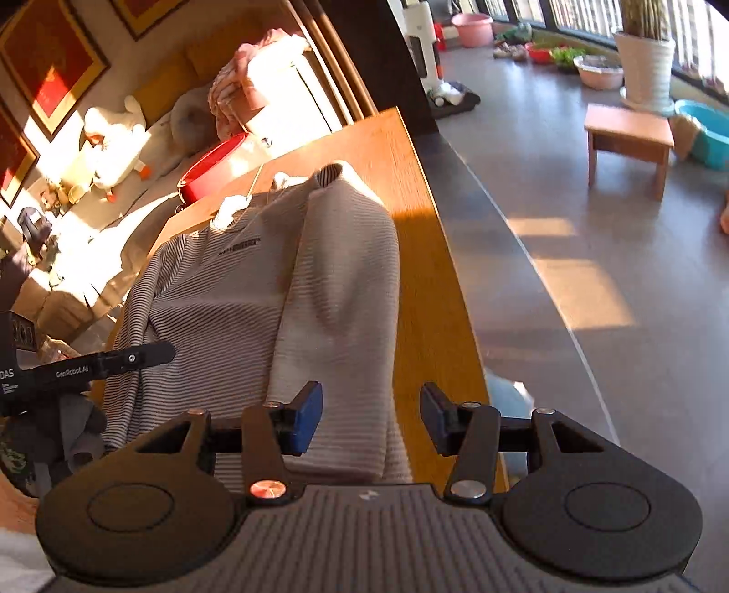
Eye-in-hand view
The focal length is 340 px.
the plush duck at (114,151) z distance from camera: 1286 millimetres
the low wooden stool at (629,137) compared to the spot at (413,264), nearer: the spot at (413,264)
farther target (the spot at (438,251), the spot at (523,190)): the spot at (523,190)
